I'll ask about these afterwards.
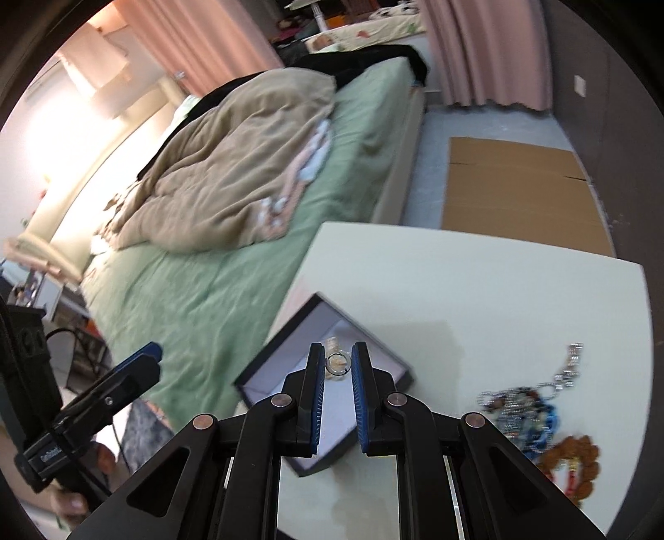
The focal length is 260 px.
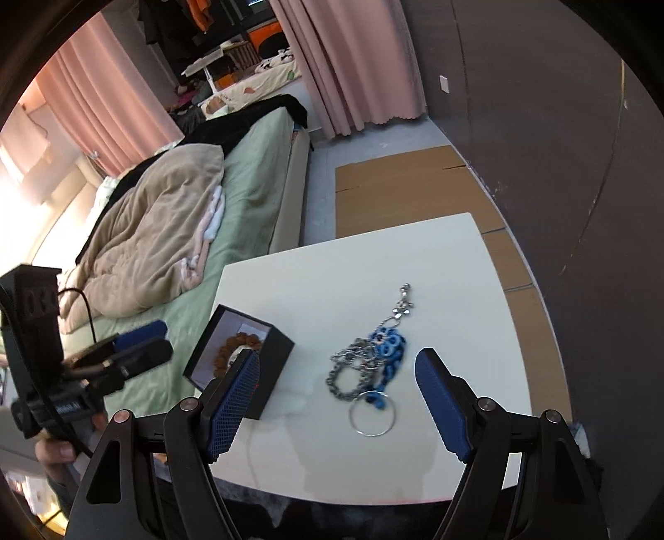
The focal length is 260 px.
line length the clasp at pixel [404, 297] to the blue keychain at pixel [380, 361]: 84 millimetres
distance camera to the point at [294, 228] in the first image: 376 millimetres
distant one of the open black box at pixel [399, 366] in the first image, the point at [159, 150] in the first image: the point at [159, 150] in the first image
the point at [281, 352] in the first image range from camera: 226 millimetres
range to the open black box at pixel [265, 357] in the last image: 274 millimetres
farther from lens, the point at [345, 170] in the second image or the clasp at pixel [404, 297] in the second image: the point at [345, 170] in the second image
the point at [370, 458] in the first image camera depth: 183 millimetres
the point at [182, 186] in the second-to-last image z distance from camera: 586 millimetres
